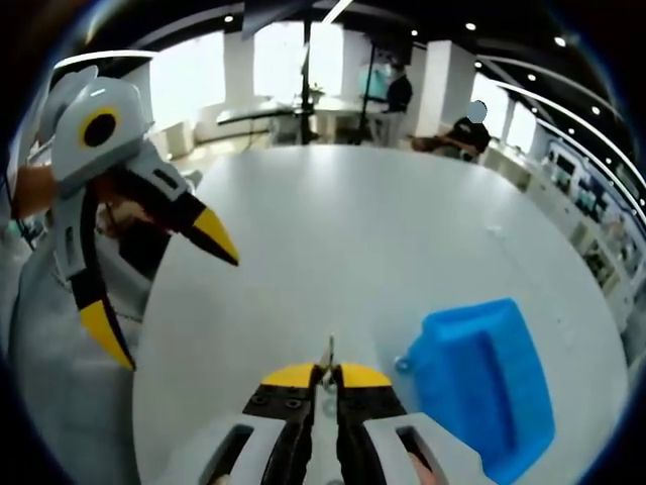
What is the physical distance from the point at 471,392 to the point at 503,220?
436mm

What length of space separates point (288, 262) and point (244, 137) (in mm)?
3340

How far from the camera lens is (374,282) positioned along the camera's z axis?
0.788 feet

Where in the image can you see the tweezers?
[328, 354]

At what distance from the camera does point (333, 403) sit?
147mm

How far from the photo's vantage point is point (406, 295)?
0.23 meters

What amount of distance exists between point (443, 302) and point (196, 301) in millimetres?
284

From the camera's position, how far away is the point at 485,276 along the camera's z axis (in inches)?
9.99

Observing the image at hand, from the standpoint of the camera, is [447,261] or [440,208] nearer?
[447,261]

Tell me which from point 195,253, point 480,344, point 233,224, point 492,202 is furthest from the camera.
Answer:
point 492,202

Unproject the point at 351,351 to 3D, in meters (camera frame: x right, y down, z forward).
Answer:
(0.024, 0.084, 0.182)

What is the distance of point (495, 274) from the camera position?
0.26 meters

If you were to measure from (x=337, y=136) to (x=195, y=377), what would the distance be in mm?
2356

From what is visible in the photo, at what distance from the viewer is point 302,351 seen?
18.0cm

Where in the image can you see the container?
(485, 384)

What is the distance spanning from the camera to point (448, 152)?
1.71 m

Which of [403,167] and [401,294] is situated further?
[403,167]

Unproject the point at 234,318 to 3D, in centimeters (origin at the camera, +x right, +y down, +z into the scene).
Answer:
(-9.2, 6.1, 19.7)

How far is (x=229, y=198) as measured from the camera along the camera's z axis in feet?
1.17
